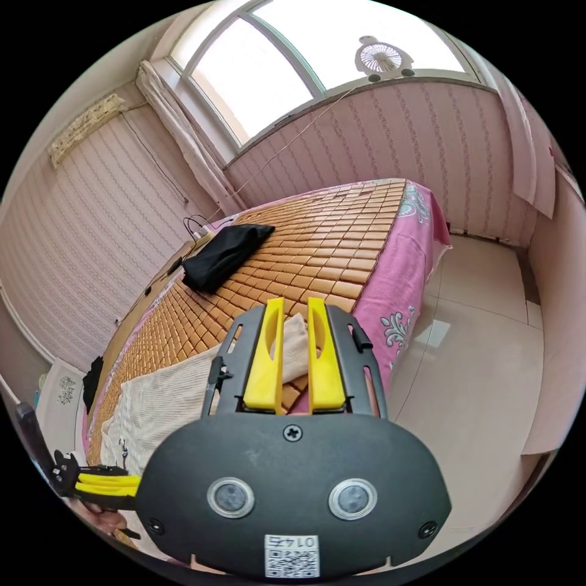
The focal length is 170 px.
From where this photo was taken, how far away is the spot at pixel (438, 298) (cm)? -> 75.7 centimetres
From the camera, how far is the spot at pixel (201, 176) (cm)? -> 148.6 centimetres
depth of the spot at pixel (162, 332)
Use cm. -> 54.7 centimetres
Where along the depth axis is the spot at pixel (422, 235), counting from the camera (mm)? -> 307 millimetres
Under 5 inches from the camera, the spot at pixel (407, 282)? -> no
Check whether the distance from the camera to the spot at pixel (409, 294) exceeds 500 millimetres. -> no
